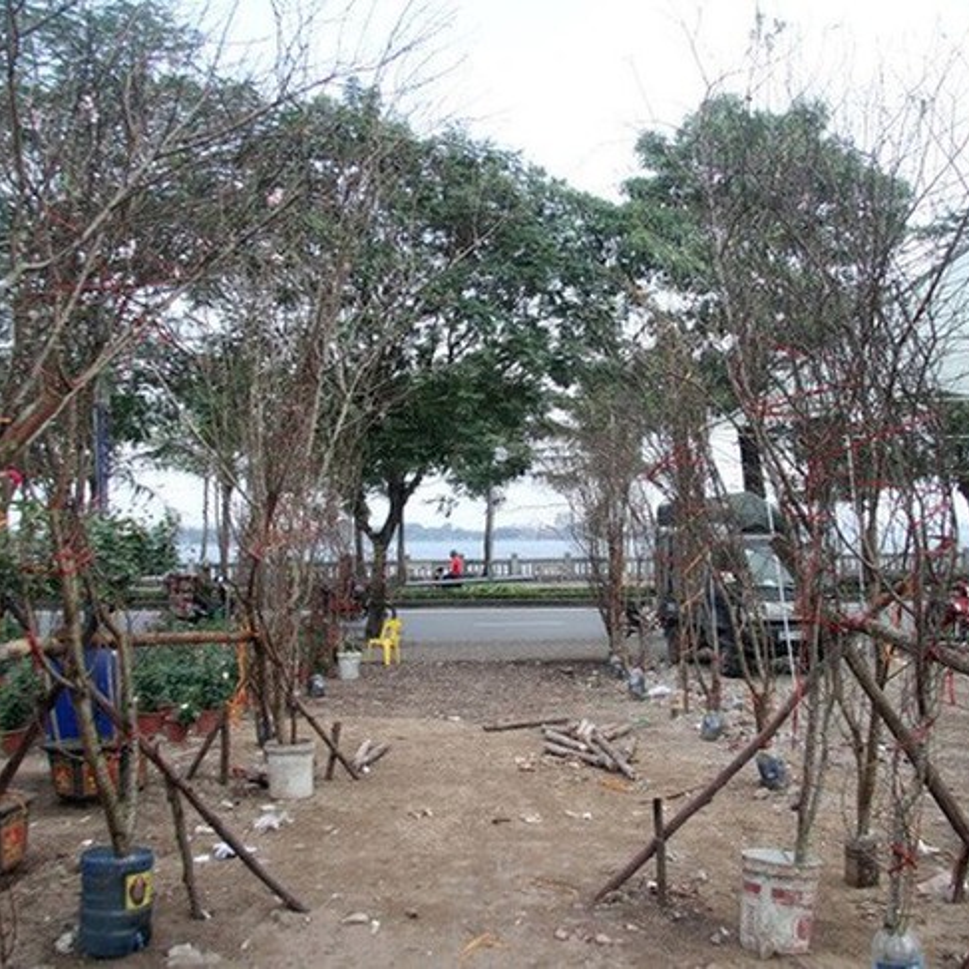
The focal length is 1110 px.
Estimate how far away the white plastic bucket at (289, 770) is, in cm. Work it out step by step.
Edges: (289, 743), (289, 800)
True size: about 34.0 cm
Size in pixels = 800 - 743 = 57 px
Depth = focal length * true size / size in pixels = 1110 * 34.0 / 57 = 662.1 cm
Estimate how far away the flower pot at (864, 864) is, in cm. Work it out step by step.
Edges: (862, 834), (862, 888)
True size: about 24.2 cm
Size in pixels = 888 - 834 = 54 px
Depth = focal length * true size / size in pixels = 1110 * 24.2 / 54 = 497.4 cm
